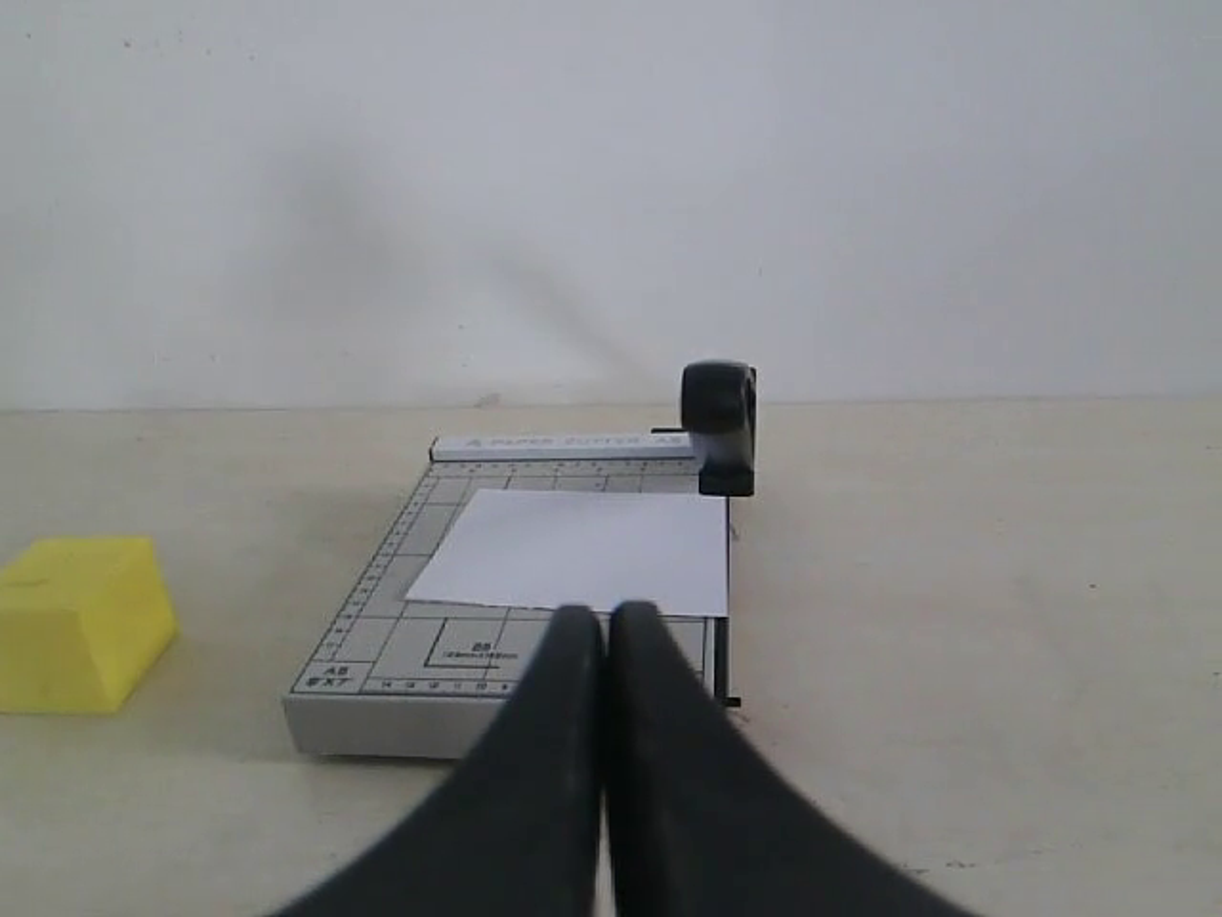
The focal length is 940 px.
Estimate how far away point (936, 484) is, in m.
0.57
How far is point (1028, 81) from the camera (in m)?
0.57
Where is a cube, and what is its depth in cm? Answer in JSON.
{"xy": [77, 619], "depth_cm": 42.0}
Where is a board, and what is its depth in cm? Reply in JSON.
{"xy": [384, 660], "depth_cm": 40.1}
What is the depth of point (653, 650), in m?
0.10
